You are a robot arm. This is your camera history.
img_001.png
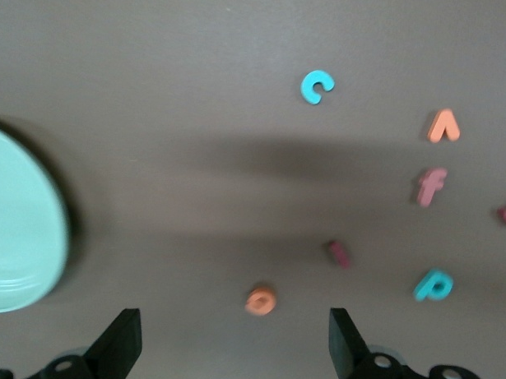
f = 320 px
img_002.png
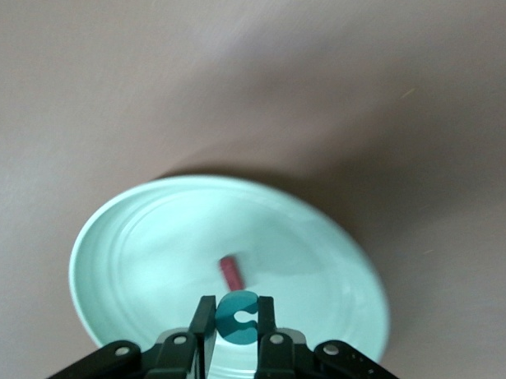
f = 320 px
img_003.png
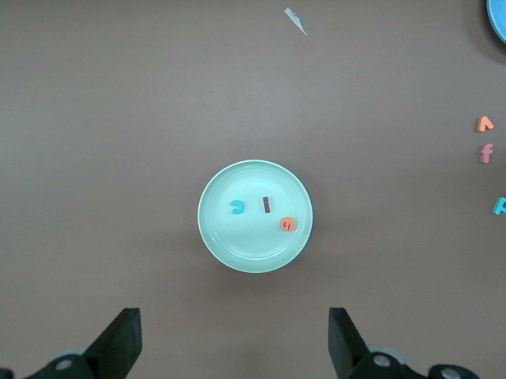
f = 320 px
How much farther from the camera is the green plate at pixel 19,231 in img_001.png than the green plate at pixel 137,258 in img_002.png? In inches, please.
3.9
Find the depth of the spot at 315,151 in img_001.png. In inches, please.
10.7
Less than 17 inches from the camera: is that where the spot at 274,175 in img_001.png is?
Yes.
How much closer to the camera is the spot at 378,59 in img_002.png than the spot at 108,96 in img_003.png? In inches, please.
16.3
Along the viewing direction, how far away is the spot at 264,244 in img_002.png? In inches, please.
7.3
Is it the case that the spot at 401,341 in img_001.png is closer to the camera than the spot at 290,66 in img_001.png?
No.
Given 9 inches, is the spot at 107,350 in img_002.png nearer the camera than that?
Yes.
